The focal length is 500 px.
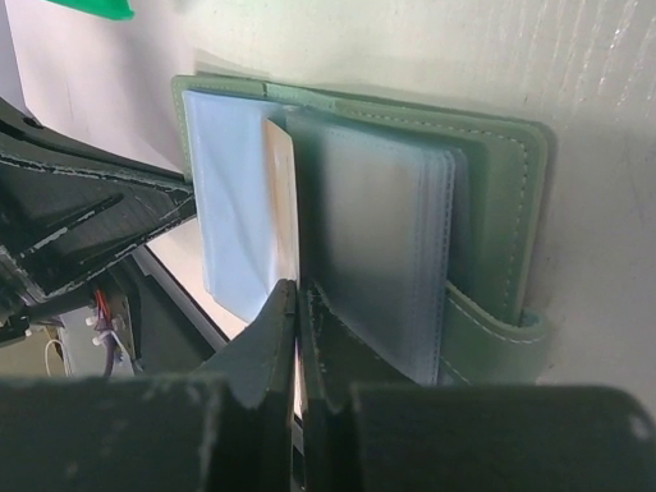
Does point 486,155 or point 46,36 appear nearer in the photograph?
point 486,155

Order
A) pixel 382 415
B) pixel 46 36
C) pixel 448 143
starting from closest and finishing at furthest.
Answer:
pixel 382 415
pixel 448 143
pixel 46 36

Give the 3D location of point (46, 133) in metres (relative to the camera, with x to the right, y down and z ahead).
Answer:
(-0.119, -0.048, 0.204)

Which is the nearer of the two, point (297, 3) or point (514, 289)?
point (514, 289)

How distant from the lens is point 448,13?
0.110 metres

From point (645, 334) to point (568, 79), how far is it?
0.165ft

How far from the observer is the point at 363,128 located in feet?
0.416

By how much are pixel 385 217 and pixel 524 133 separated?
0.037 m

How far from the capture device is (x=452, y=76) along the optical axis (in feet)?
0.373

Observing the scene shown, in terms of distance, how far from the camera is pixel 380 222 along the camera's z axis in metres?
0.125

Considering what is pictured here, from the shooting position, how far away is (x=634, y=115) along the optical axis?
0.289 feet

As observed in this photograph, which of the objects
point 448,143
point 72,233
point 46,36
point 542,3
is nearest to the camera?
point 542,3

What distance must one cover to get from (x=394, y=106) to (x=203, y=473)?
11.1cm

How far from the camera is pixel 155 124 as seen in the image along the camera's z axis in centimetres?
25.9

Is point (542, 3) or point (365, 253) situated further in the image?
point (365, 253)

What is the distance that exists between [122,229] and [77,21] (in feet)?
0.635

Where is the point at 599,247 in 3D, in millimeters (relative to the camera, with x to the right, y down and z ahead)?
(53, 0, 99)

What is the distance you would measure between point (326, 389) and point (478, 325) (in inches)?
2.32

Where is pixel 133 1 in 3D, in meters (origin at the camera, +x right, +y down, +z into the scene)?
(-0.097, -0.122, 0.239)

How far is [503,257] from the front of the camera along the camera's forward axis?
0.113 m

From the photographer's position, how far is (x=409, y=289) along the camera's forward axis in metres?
0.124

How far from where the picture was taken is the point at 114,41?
274 millimetres

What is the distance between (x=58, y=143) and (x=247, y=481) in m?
0.197
